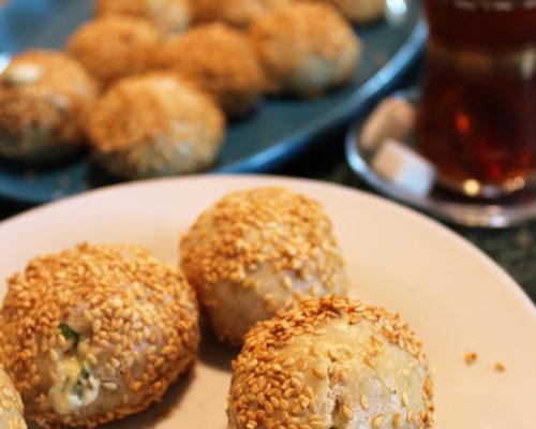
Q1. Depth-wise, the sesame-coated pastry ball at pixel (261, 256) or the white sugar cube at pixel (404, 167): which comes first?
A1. the sesame-coated pastry ball

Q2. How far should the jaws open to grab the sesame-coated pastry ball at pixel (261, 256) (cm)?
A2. 4.4 centimetres

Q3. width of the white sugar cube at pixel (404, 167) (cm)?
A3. 1.5 centimetres

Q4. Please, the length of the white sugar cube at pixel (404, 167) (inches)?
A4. 1.0 inches

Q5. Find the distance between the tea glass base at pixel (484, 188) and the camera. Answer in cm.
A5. 40.6 centimetres

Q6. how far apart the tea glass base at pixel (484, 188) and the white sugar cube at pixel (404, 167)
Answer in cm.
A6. 3.1 centimetres

